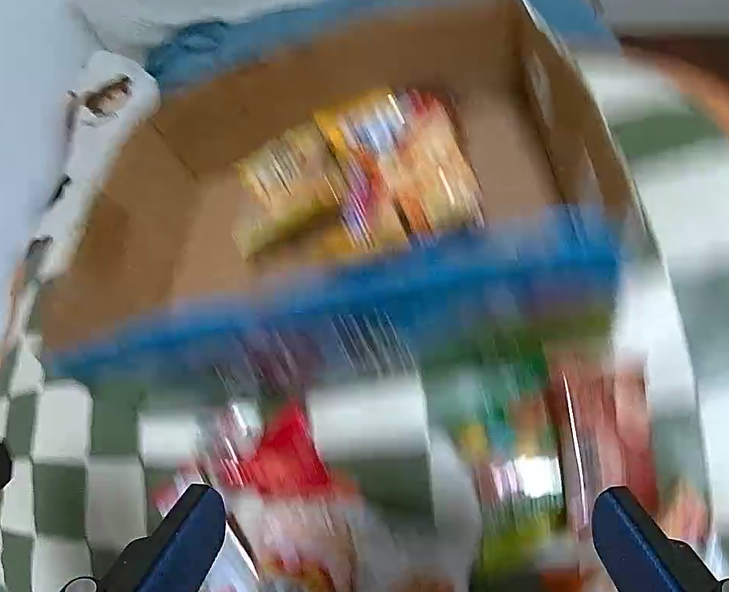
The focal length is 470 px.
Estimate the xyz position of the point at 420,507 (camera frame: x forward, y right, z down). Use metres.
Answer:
(0.251, 0.031, 0.120)

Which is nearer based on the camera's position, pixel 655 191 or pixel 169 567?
pixel 169 567

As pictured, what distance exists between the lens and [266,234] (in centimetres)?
34.2

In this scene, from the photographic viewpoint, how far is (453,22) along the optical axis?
31.4 cm

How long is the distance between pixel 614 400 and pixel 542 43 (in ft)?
0.728

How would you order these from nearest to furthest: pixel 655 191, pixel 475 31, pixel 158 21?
1. pixel 655 191
2. pixel 475 31
3. pixel 158 21

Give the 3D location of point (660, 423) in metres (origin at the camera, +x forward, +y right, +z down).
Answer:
(0.215, 0.160, 0.066)

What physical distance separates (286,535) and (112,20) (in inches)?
68.76

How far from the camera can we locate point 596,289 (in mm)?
189

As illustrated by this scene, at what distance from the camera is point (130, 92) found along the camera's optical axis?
1.191m

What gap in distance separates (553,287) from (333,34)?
0.264 meters

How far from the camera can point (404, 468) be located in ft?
0.865

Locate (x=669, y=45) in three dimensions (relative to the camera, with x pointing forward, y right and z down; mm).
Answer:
(1414, 1163, -1050)

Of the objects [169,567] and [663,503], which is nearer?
[169,567]

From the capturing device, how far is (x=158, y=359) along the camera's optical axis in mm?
241

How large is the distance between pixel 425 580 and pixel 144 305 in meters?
0.288

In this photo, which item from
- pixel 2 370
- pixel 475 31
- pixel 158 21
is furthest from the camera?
pixel 158 21

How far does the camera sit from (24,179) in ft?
3.402

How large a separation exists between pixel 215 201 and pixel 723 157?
0.419 m

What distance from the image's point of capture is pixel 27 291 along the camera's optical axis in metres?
0.515

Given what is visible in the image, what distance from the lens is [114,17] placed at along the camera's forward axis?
1288 mm

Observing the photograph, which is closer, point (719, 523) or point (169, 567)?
point (169, 567)

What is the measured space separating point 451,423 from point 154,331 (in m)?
0.169
